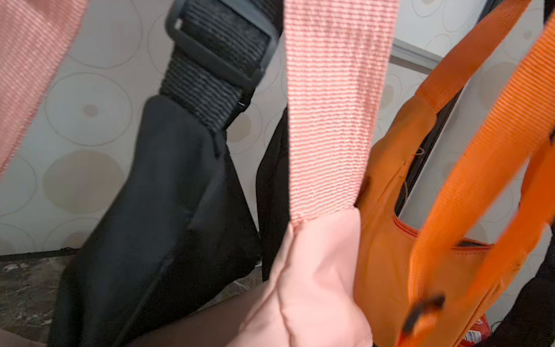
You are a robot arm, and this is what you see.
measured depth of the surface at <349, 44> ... 4.1 inches
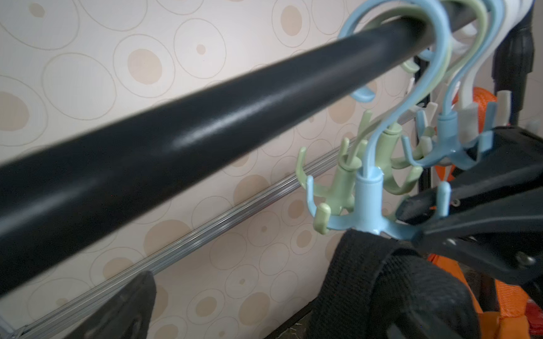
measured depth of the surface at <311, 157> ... 24.0 inches
